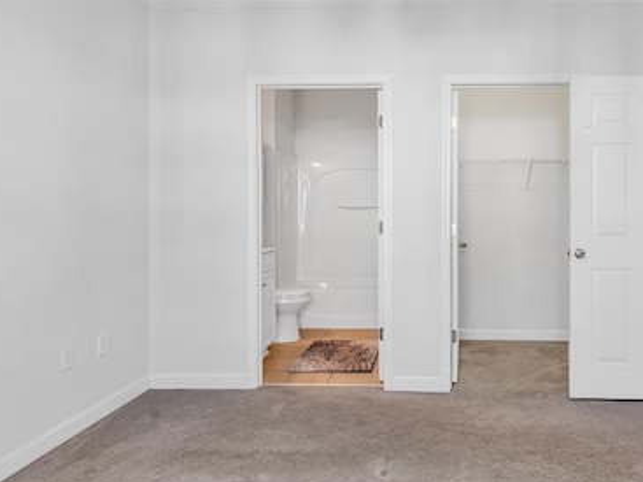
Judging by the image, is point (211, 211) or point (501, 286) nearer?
point (211, 211)

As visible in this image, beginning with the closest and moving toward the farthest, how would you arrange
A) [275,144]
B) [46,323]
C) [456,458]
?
1. [456,458]
2. [46,323]
3. [275,144]

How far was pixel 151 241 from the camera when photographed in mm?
3557

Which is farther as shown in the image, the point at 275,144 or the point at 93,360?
the point at 275,144

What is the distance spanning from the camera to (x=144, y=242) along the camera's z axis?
11.5 ft

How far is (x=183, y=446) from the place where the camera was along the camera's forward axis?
264 cm

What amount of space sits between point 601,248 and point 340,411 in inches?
72.6

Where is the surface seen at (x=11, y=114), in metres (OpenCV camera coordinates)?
(-1.34, -0.56, 2.51)

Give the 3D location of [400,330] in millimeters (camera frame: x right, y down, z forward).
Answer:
(532, 585, 3268)

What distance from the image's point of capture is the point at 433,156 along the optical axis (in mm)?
3184

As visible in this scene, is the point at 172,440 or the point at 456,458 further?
the point at 172,440

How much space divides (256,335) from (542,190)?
9.32 ft

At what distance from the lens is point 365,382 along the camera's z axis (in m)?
3.46

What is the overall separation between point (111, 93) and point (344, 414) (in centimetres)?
228

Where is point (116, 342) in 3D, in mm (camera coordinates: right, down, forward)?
(-1173, 601, 3258)

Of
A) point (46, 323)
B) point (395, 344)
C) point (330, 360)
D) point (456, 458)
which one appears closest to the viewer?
point (456, 458)

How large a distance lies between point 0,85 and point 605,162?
3095 mm

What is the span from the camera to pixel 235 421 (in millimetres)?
2920

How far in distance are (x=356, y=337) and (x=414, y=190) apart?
6.60 ft

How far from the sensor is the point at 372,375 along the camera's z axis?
358 centimetres

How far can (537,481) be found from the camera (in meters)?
2.02

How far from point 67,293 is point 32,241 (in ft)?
1.15

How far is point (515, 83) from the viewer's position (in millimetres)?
3072
